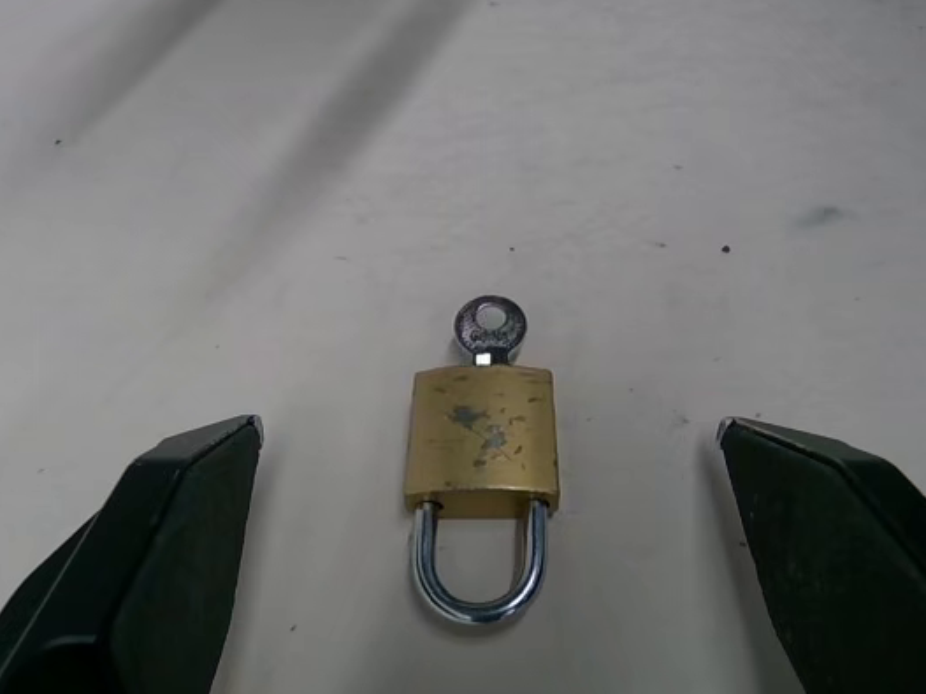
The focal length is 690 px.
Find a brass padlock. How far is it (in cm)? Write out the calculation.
Pixel: (484, 461)
Opposite edges: (408, 459), (556, 459)
Size in the image = 556 - 408 = 148 px
Actual size ≈ 2.2 cm
Distance from the camera = focal length * actual size / size in the image = 690 * 2.2 / 148 = 10.3 cm
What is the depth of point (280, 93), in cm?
17.2
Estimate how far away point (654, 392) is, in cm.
11.2
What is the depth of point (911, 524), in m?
0.066
